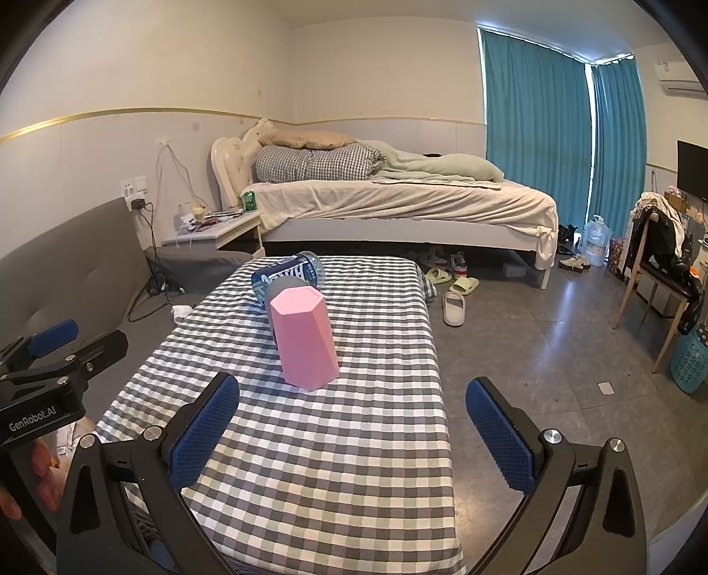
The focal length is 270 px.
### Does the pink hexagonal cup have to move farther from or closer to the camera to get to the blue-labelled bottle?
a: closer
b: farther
b

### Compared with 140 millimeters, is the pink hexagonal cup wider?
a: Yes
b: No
b

